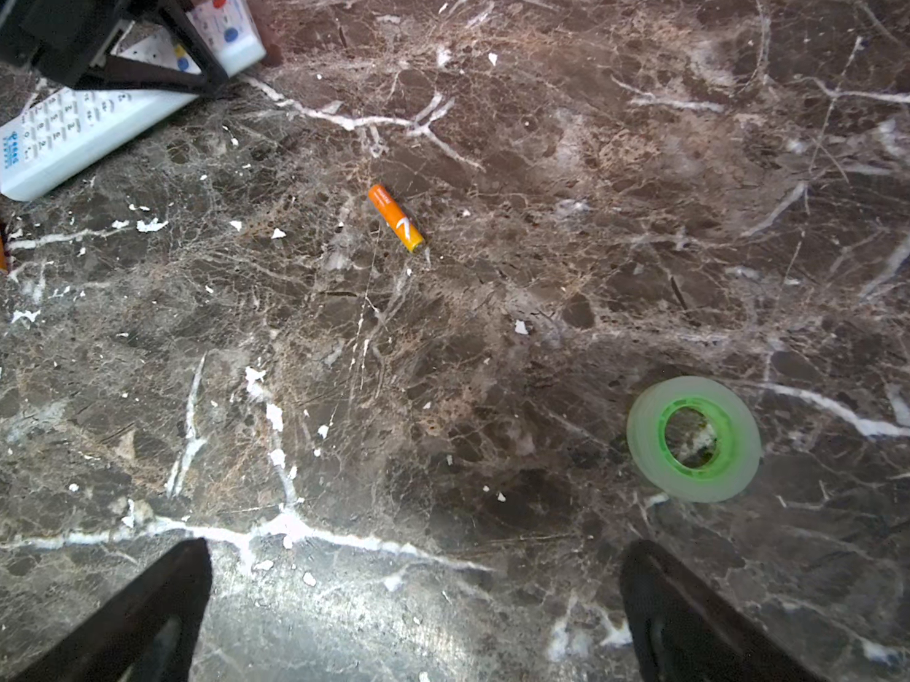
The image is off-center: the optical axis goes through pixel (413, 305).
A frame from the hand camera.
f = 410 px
pos of the remote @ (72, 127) relative to cam, x forward, y left, z up, in inches -> (10.0, 8.3, 4.5)
Identify the green disc and give its position relative to the camera as x, y, z in inches, using the axes x forward, y left, z up. -> (7.1, -5.1, -2.5)
